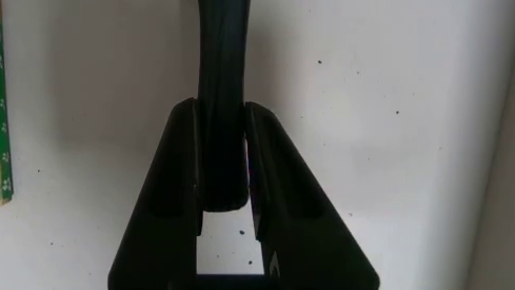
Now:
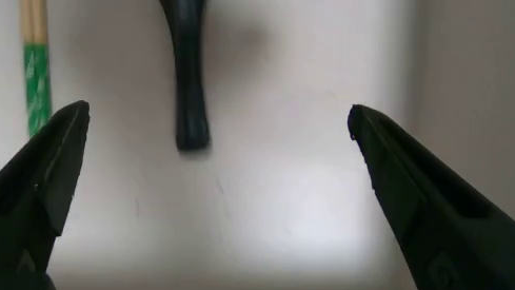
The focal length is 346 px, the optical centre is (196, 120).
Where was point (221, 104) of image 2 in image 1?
hidden
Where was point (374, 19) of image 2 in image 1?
[463, 14]
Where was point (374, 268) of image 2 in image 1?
out of view
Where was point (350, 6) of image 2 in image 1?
out of view
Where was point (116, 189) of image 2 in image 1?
[97, 226]
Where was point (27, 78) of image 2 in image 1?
out of view
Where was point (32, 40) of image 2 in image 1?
out of view
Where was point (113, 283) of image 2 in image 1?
out of view
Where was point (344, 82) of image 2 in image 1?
[412, 97]
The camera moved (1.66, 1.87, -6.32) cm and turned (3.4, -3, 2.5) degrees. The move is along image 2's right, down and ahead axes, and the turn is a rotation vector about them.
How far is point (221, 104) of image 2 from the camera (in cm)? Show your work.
Same point in image 1: hidden, so can't triangulate
Depth by eye ≈ 22.5 cm
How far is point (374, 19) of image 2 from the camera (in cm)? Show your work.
Same point in image 1: (463, 14)
Lens distortion: small
With the camera's turn undone = (463, 14) rotated by (-3.4, 3, -2.5) degrees = (483, 20)
Shift in x = 483 - 374 = 109 px
Pixels from centre = 483 - 196 = 287 px
Depth = (focal length * move right - pixels from centre * move ahead) / shift = (346 * 1.66 - 287 * (-6.32)) / 109 = (574.36 - (-1813.84)) / 109 = 2388.2 / 109 = 21.9 cm
